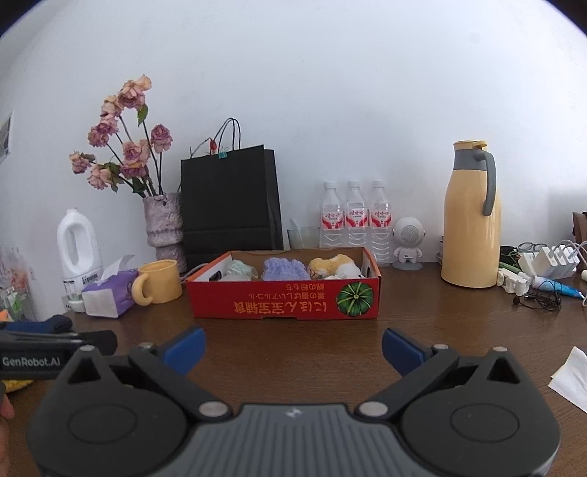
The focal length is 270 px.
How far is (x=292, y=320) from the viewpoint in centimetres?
44.5

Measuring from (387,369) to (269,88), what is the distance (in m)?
0.75

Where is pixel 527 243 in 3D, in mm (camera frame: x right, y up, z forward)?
(722, 66, 614)

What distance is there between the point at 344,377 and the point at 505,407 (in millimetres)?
268

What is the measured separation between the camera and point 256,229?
66.4cm

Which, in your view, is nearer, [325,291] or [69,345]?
[69,345]

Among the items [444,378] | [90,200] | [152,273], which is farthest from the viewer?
[90,200]

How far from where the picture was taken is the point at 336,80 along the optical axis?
2.071 ft

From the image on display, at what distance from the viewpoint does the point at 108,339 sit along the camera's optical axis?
15.6 cm

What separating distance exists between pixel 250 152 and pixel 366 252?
14.26 inches

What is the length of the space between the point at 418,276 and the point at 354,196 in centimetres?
25.9

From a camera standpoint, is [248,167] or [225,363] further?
[248,167]

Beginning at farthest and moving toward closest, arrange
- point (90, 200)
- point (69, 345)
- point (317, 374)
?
point (90, 200), point (317, 374), point (69, 345)

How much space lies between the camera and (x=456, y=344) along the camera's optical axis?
1.053ft

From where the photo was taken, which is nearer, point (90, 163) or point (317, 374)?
point (317, 374)

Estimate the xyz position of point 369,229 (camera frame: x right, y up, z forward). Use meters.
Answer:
(0.193, 0.092, 0.682)

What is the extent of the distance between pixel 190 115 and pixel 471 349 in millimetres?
913

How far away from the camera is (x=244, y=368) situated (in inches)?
12.78

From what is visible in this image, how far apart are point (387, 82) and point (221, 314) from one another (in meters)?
0.73

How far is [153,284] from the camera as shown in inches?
21.00

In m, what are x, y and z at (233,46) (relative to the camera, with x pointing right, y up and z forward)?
(-0.191, 0.686, 0.638)

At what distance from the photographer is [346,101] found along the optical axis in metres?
0.64

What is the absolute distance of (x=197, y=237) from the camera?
70.4cm
